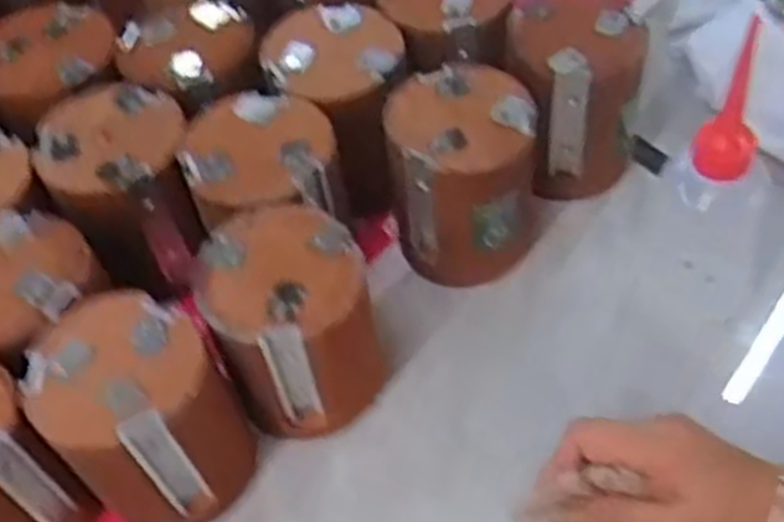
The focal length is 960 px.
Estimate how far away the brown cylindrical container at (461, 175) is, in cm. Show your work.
Opposite edges: (459, 64), (459, 287)
Physical size: about 12.5 cm
Size in the image = 287 - 64 = 223 px
Depth = focal length * physical size / size in the image = 960 * 12.5 / 223 = 53.8 cm
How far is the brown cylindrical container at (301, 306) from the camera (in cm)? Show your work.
Opposite edges: (239, 214), (343, 427)
Physical size: about 12.1 cm
Size in the image = sqrt((343 - 239)^2 + (427 - 214)^2) = 237 px
Depth = focal length * physical size / size in the image = 960 * 12.1 / 237 = 49.0 cm
